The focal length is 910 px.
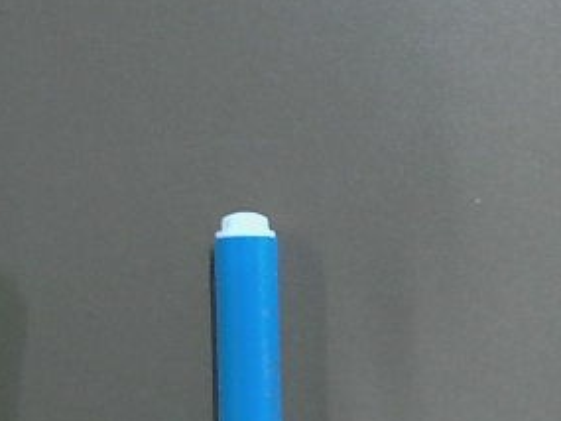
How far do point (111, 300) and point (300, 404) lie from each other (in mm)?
52

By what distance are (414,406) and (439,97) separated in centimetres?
7.6

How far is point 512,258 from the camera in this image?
220 millimetres

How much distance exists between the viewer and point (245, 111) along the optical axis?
226mm

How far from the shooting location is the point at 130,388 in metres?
0.22

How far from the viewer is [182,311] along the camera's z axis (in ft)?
0.72

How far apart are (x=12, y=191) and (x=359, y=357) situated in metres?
0.09

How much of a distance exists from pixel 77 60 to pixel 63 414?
87mm

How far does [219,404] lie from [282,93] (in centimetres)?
7.7

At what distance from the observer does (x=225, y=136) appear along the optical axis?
0.23 metres

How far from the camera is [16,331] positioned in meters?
0.22

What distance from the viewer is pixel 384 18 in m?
0.23

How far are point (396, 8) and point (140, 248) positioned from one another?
0.286 feet

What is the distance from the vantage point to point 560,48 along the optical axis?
22.6 cm

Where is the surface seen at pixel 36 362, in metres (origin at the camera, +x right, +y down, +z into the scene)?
(-0.059, 0.037, 0.220)

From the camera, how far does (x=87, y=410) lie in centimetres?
21.8

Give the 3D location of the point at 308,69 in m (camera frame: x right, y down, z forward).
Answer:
(0.007, -0.035, 0.227)

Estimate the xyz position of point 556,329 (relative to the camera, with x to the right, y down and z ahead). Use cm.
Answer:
(6.6, 2.9, 21.8)
